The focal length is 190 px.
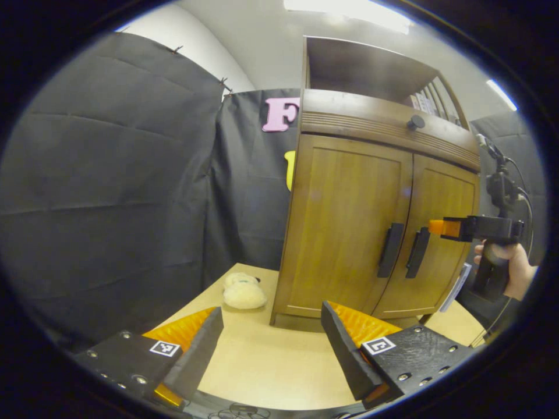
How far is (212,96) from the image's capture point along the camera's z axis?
777 mm

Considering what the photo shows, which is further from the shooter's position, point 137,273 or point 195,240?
point 195,240

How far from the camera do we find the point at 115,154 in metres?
0.377

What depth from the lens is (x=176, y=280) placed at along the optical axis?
2.011 feet

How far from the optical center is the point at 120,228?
0.420m

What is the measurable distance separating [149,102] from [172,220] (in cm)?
53.4

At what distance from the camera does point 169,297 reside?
57.1cm

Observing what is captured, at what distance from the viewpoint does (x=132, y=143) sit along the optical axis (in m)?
0.430

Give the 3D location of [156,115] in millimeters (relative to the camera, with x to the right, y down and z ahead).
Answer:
(-447, -405, 495)

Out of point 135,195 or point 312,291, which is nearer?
point 312,291

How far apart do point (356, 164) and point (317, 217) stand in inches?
4.71

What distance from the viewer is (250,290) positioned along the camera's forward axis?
39.1 centimetres

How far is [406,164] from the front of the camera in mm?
271

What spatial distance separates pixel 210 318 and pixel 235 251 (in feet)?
2.158

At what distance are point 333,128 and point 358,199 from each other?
0.142 metres

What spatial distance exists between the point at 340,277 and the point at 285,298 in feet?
0.374

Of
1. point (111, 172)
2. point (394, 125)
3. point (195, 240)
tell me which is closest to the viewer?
point (394, 125)

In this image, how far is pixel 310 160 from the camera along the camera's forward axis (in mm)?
290

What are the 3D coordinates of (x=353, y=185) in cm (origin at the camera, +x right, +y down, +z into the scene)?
(12.2, -4.5, 28.7)

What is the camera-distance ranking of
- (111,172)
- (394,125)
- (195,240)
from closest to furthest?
(394,125) < (111,172) < (195,240)

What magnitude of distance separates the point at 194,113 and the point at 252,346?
971mm

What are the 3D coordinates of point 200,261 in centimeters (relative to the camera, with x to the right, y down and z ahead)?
(-34.4, 25.8, 73.8)
